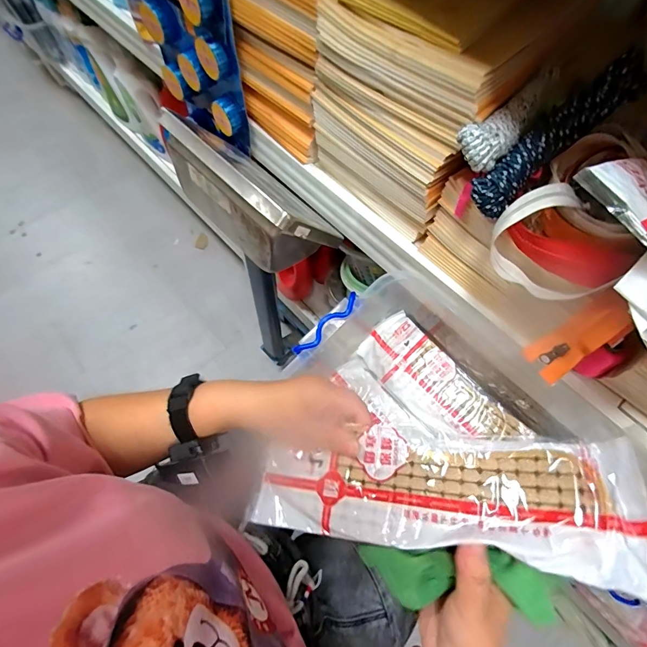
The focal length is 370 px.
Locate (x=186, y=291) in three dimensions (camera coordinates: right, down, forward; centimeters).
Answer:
(-43.9, -10.2, 119.7)

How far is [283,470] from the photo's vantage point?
34.7cm

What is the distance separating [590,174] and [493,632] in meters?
0.33

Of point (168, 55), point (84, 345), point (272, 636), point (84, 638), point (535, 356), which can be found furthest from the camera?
point (84, 345)

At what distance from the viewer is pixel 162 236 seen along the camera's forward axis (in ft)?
4.08

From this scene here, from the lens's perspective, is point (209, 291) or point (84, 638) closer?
point (84, 638)

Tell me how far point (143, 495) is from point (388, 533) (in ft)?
0.62

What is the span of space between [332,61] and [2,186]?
169.8cm

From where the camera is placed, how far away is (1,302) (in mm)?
1133

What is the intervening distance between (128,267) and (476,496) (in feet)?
4.02

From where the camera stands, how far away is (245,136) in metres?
0.58

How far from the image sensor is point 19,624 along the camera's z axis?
176mm

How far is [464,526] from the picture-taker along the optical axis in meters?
0.28

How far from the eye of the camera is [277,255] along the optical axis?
1.480 feet

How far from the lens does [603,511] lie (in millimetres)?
239

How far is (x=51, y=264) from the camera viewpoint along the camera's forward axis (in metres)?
1.19

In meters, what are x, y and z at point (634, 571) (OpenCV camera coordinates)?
(0.180, 0.144, 0.214)

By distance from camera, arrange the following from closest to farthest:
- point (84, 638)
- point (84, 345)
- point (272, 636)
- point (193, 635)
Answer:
point (84, 638) → point (193, 635) → point (272, 636) → point (84, 345)

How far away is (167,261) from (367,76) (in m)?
1.04

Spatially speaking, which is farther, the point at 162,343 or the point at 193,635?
the point at 162,343

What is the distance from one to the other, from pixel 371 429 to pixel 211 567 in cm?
16.2

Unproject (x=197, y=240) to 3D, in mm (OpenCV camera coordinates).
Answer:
(-424, -281, 1256)

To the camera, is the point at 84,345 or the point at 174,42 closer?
the point at 174,42
